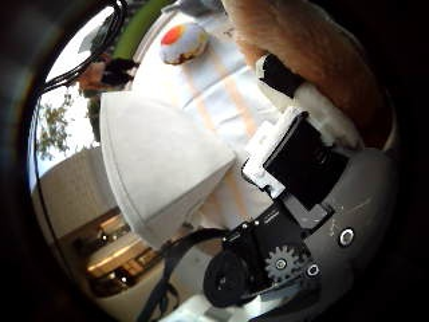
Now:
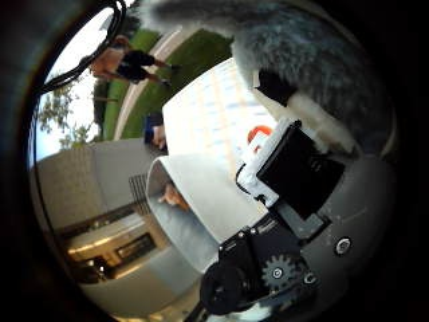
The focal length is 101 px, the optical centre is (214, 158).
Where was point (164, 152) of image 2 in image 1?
hidden
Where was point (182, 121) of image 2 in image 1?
[142, 83]
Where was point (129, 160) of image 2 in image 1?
hidden
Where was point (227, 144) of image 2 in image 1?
[166, 72]
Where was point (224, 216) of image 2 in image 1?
[134, 112]
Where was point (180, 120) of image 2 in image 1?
[140, 83]
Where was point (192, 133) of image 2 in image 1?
[147, 86]
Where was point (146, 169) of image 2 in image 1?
hidden
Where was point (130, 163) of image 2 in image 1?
hidden
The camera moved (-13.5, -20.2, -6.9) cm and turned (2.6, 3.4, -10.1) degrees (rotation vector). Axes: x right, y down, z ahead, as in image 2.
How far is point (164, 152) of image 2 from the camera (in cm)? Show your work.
Match in image 1: hidden, so can't triangulate
Estimated depth ≈ 150.5 cm
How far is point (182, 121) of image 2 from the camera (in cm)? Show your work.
Match in image 1: (142, 83)
Lens distortion: too large to triangulate
Estimated depth ≈ 36.0 cm
